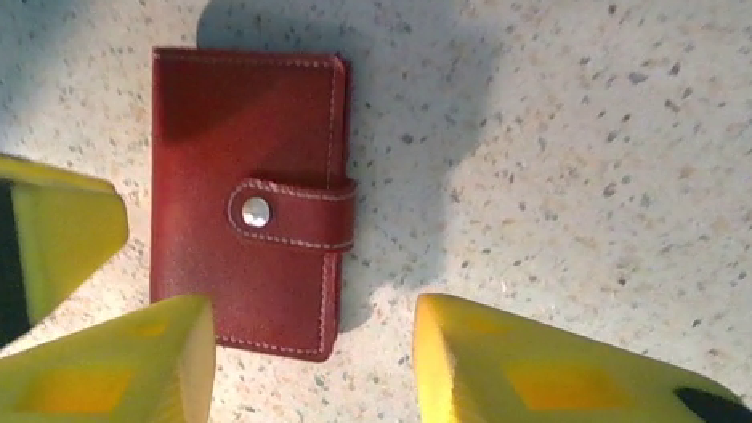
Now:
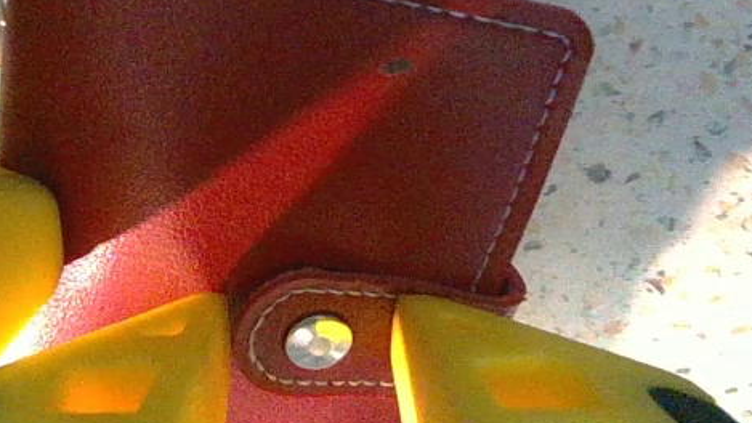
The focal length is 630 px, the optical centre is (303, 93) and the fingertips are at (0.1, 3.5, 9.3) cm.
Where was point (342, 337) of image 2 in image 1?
[265, 210]
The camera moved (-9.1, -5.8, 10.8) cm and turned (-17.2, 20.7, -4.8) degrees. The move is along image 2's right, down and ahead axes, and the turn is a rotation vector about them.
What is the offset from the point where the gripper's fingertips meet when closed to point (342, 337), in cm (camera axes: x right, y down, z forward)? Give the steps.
Same point in image 1: (265, 210)
Lens distortion: small
With the camera's turn undone = (265, 210) rotated by (17.2, -20.7, 4.8) degrees = (18, 5)
Shift in y = 5 − 337 = -332 px
Pixels from centre = 5 − 93 = -88 px
Depth = (focal length × move down − pixels from centre × move ahead) ÷ shift = (630 × (-5.8) − (-88) × 10.8) ÷ (-332) = (-3654 − (-950.4)) ÷ (-332) = -2703.6 ÷ (-332) = 8.1 cm
Right of the camera = (x − centre x) × depth ÷ focal length = (342 − 303) × 8.1 ÷ 630 = 0.5 cm
Down from the camera = (y − centre y) × depth ÷ focal length = (337 − 93) × 8.1 ÷ 630 = 3.1 cm
From the fingertips = (right, down, depth) − fingertips = (0.5, 3.1, 8.1) − (0.1, 3.5, 9.3) = (0.4, -0.4, -1.2) cm
Is that point where the fingertips would close? yes
